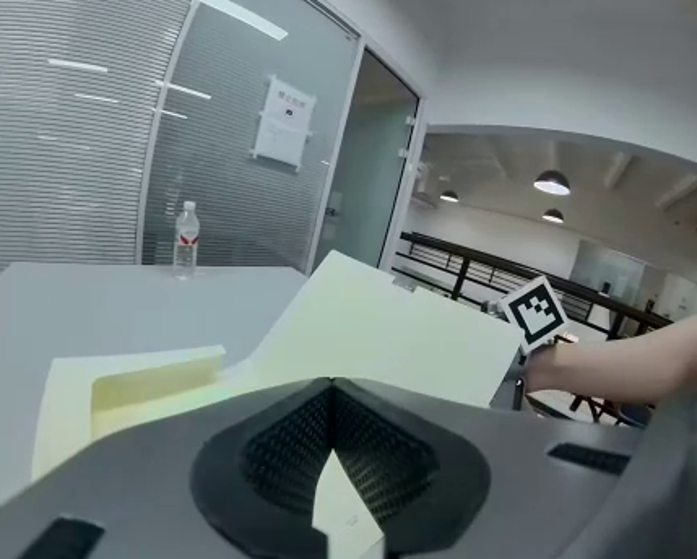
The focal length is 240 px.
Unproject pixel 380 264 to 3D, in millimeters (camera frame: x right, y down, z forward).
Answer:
(313, -146, 2349)

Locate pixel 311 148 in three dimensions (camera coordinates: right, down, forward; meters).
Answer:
(-0.223, -0.800, 1.366)

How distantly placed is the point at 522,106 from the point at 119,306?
8.938 feet

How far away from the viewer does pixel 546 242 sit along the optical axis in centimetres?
369.3

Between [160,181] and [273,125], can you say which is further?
[273,125]

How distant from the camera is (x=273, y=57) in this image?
3.219 ft

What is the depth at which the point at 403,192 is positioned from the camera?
7.108 ft

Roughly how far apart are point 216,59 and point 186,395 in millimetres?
1380

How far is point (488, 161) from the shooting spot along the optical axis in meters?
3.20

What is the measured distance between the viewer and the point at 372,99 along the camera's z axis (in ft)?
5.35

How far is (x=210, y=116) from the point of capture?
923 mm

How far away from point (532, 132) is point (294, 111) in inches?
75.51

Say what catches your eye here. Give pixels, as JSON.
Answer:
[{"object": "folder", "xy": [353, 332]}, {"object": "small water bottle", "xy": [189, 236]}]

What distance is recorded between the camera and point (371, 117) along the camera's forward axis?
1698 millimetres

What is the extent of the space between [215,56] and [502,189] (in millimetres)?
4045

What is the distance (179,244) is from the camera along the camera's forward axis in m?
0.58

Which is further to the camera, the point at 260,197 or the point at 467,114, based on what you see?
the point at 467,114

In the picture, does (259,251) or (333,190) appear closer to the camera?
(259,251)
